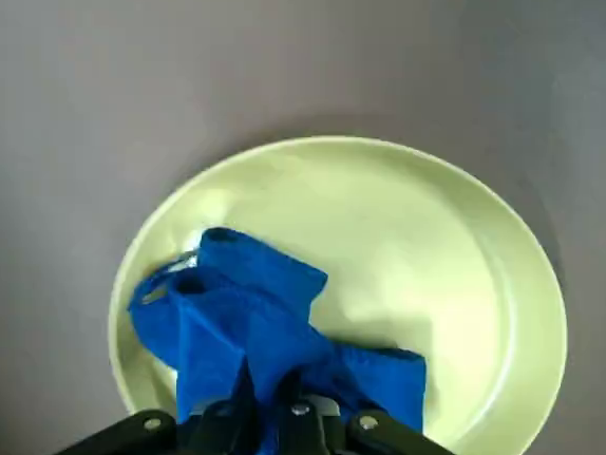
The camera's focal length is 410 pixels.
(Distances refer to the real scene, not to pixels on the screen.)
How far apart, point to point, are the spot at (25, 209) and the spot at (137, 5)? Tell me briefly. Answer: About 10.1 centimetres, straight-line.
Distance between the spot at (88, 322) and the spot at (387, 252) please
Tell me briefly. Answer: Around 14.6 centimetres.
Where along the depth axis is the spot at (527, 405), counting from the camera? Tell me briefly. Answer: Somewhere near 17.0 centimetres.
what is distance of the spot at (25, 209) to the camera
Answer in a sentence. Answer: It's roughly 17.9 centimetres from the lens.
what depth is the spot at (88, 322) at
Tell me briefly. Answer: 19.4 centimetres, roughly.
